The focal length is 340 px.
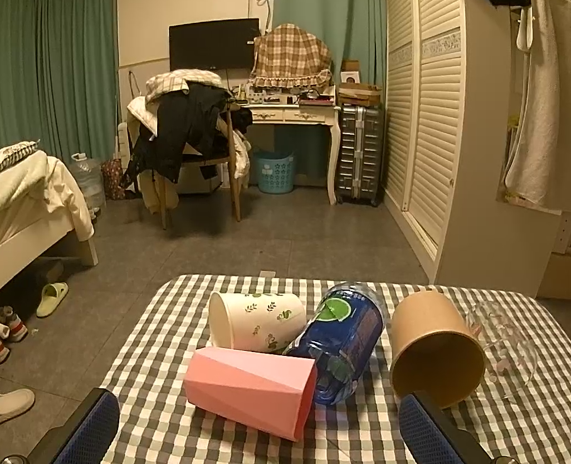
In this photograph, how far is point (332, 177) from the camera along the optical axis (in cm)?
242.2

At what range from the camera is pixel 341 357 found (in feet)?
0.806

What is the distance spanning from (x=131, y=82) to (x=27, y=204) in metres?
2.077

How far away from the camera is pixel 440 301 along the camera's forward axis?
299 mm

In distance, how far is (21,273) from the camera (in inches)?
54.64

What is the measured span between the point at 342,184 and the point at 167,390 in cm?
229.1

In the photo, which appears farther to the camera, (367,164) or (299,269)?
(367,164)

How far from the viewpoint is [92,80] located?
8.852ft

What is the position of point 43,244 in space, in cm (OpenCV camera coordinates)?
(-99.5, 1.0, 117.0)

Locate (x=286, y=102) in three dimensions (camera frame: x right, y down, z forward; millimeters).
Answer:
(17, -925, 2313)

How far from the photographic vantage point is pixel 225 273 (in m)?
1.513

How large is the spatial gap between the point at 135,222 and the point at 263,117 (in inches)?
43.96

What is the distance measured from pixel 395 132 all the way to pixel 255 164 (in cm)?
109.4

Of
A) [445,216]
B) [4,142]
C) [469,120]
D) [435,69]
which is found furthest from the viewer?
[4,142]

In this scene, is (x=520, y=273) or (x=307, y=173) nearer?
(x=520, y=273)

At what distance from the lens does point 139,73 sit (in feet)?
8.637

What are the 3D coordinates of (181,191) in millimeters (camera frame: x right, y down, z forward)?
(-785, -323, 2534)

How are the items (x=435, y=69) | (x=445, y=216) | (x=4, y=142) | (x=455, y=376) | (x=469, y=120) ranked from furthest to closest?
1. (x=4, y=142)
2. (x=435, y=69)
3. (x=445, y=216)
4. (x=469, y=120)
5. (x=455, y=376)

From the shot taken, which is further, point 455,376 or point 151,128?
point 151,128

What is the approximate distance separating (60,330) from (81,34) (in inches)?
118.23

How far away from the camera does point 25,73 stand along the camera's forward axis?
7.885ft

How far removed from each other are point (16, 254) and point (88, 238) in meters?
0.500

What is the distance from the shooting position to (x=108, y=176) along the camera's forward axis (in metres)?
2.585
